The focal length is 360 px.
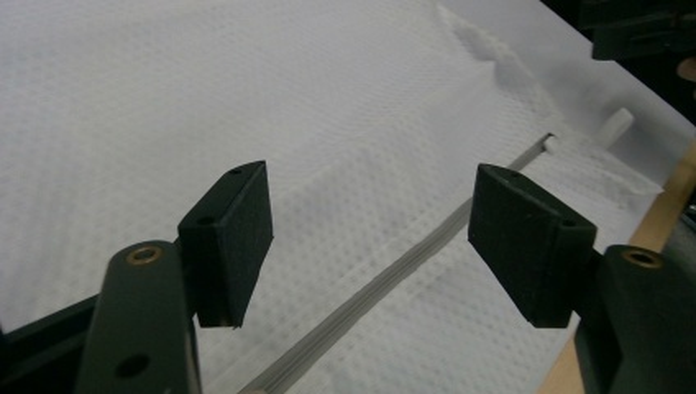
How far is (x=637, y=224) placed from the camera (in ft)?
0.86

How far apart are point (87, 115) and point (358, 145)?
150 millimetres

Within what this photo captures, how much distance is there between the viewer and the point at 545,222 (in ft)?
0.26

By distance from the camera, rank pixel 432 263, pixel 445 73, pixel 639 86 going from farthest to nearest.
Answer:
pixel 639 86 > pixel 445 73 > pixel 432 263

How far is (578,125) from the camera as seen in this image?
316 mm

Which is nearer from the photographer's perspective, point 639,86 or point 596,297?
point 596,297

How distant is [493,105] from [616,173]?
0.11 m

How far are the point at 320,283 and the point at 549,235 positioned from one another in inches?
4.75

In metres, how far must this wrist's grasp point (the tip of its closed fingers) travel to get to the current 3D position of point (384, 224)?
0.09

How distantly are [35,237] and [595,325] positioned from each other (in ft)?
0.66

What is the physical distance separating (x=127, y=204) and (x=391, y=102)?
6.92 inches

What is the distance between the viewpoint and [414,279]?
19.3 centimetres

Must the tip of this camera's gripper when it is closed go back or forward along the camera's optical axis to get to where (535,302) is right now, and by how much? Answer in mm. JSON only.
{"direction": "back", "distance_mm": 30}

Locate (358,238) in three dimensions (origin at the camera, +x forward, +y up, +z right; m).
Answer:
(0.195, -0.023, 0.006)

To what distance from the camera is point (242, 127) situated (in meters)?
0.21

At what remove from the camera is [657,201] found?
1.002 ft

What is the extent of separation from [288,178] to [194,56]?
0.11m

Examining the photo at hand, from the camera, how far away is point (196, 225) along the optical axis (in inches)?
2.88

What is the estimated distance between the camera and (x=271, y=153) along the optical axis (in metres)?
0.21

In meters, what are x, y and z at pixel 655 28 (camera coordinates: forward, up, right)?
(0.244, 0.116, 0.212)

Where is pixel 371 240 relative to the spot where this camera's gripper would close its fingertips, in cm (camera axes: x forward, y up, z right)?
(8.5, -2.2, 0.3)

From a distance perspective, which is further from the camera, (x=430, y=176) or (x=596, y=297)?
(x=430, y=176)

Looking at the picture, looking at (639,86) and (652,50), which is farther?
(639,86)

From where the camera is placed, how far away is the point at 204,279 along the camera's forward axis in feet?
0.25

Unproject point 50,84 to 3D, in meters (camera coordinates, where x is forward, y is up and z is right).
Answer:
(0.190, 0.061, -0.160)

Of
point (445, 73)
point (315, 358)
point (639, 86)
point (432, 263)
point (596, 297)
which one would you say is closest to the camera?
point (596, 297)

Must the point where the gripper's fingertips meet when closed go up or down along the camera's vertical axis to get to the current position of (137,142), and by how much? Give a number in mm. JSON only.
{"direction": "up", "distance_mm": 31}
